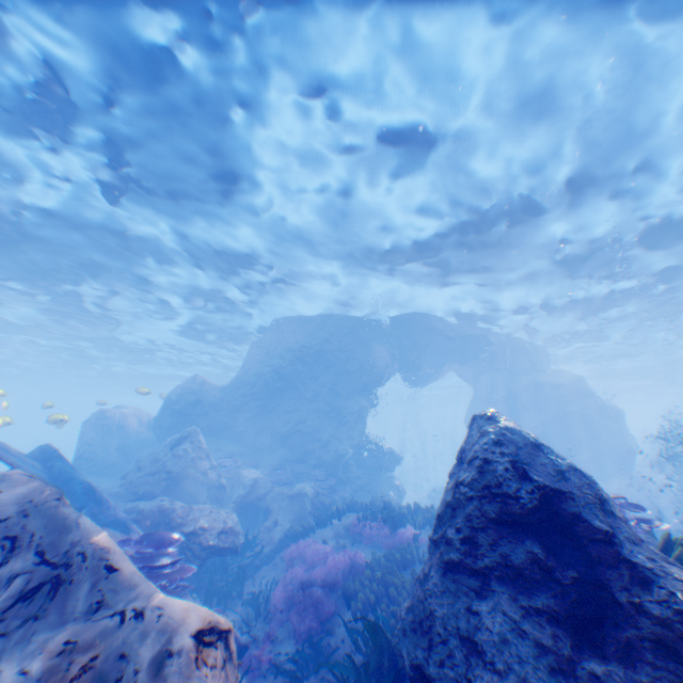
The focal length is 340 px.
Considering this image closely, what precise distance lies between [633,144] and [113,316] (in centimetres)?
2781

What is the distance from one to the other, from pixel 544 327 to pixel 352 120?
20.6 metres

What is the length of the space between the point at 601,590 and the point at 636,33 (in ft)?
34.5

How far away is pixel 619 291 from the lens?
729 inches

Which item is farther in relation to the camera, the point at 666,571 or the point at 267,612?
the point at 267,612

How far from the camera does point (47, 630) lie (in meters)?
3.38

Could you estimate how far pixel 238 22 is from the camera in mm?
7242

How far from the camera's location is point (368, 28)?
23.9 feet

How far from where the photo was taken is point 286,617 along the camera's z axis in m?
9.38

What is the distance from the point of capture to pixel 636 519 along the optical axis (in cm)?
663

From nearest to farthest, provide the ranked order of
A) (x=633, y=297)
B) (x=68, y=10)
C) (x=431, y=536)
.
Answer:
(x=431, y=536) → (x=68, y=10) → (x=633, y=297)

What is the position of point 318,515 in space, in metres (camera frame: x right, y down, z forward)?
(-0.90, 6.81, 13.33)

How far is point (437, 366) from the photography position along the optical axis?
2597 centimetres

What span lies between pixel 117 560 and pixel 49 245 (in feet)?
55.6

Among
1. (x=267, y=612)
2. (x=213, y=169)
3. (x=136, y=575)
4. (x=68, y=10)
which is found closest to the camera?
(x=136, y=575)

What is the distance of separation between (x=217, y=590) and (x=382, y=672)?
24.8 ft

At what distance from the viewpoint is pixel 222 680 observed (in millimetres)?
3480

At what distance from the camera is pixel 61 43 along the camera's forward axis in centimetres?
767

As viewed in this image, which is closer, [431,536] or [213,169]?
[431,536]

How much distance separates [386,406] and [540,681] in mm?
61276

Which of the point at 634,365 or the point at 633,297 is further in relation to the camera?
the point at 634,365

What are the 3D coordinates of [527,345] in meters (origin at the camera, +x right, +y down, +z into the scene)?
(14.26, 0.29, 26.16)

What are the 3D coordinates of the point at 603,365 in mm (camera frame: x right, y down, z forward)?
(25389, 2327, 33094)
